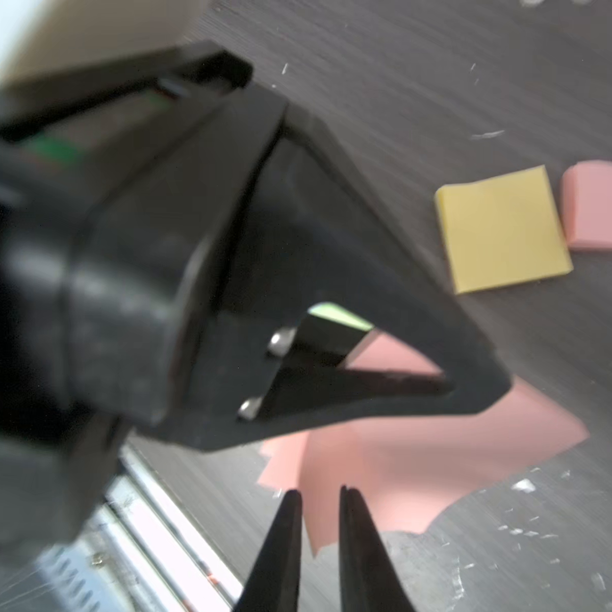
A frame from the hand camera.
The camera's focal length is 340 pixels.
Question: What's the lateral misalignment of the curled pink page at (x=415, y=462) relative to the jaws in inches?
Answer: 1.2 inches right

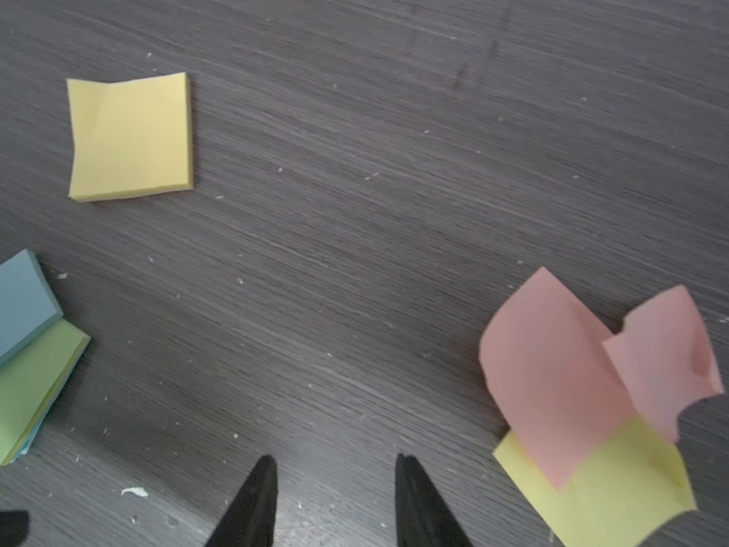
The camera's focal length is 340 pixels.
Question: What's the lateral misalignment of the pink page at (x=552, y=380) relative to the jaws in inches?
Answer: 4.1 inches right

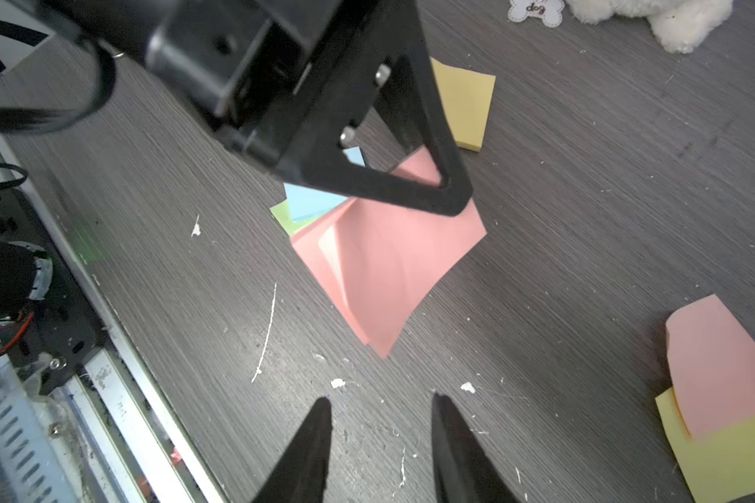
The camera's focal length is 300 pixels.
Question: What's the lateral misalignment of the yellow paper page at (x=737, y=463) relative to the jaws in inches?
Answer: 9.5 inches right

